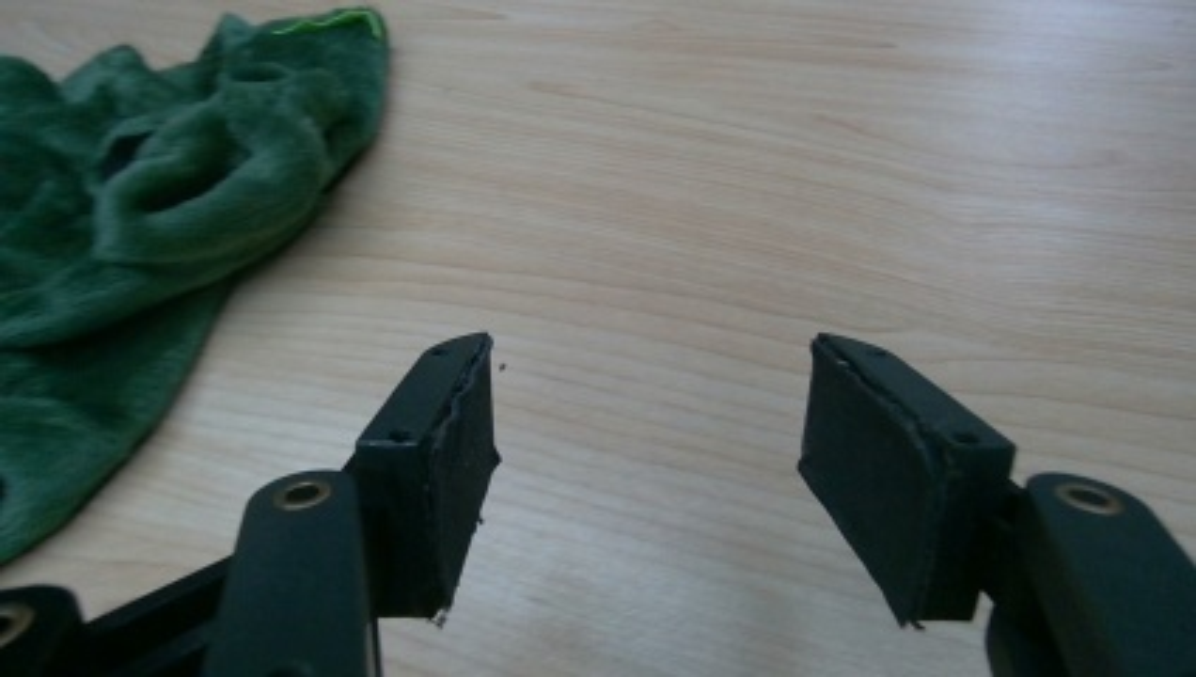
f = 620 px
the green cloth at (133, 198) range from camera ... 16.5 centimeters.
